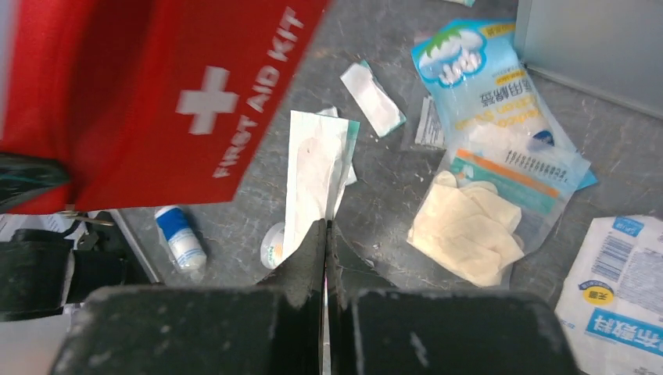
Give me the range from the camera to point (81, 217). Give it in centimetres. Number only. 47.8
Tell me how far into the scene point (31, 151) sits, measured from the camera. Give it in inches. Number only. 6.1
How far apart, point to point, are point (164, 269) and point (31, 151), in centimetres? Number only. 29.3
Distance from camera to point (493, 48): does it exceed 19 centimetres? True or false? true
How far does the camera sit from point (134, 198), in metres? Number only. 0.195
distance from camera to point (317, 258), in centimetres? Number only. 9.8
